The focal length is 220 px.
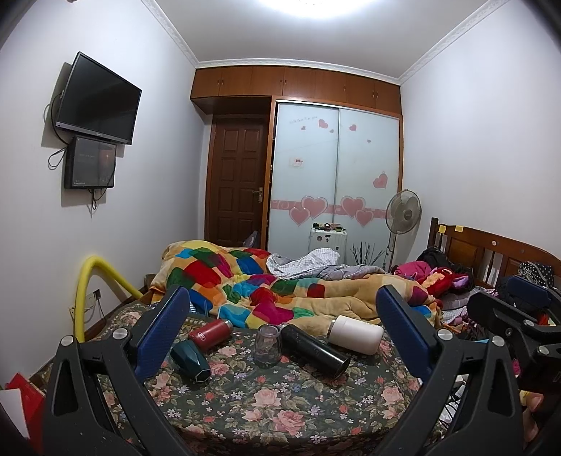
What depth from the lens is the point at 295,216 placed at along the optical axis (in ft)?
7.96

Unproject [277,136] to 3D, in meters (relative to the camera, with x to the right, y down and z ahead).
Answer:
(-0.037, -0.999, 2.306)

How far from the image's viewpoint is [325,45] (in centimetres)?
168.5

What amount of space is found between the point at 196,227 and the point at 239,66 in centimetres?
223.9

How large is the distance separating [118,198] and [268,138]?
1622 mm

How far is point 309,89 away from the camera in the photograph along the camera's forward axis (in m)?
2.17

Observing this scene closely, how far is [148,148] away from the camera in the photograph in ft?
5.30

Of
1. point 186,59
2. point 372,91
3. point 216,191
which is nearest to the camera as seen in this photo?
point 186,59

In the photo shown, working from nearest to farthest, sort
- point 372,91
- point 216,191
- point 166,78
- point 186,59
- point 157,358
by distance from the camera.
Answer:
1. point 157,358
2. point 166,78
3. point 186,59
4. point 372,91
5. point 216,191

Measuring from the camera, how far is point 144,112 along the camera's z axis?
142.3 cm

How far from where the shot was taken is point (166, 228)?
7.045 feet

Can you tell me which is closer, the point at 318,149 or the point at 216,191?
the point at 318,149

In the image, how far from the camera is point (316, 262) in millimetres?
1253

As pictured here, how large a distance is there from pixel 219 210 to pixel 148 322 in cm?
309.5

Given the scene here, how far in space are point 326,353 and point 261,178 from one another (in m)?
2.71

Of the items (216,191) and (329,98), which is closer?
(329,98)

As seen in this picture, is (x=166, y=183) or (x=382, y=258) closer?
(x=166, y=183)

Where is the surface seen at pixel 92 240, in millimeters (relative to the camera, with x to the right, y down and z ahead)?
(-1201, 85, 1037)

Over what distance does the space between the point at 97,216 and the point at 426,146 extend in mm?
2796

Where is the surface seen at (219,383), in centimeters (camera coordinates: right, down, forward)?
(-13.6, 34.2, 38.9)

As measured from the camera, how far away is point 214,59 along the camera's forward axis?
2.04 m

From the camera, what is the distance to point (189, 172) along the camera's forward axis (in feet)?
8.61

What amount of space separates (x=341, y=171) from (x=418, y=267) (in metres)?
1.35
